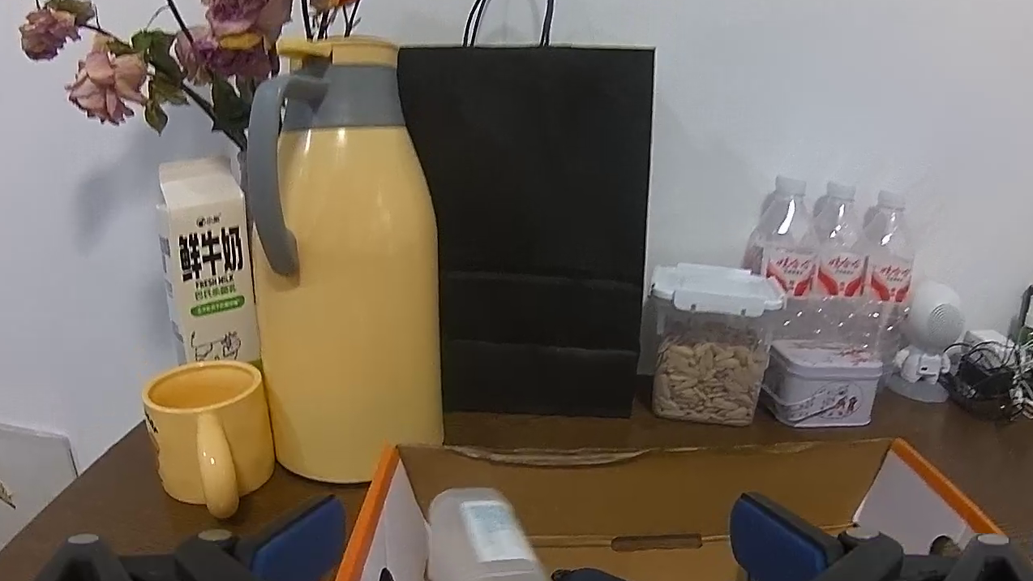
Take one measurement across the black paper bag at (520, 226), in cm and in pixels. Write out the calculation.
True size ≈ 32.2 cm
Endpoints: (513, 411), (527, 47)
Size in pixels = √((527 − 513)² + (411 − 47)²) = 364 px
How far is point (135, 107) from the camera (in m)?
0.401
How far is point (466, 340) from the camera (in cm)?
54.0
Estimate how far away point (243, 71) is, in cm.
39.8
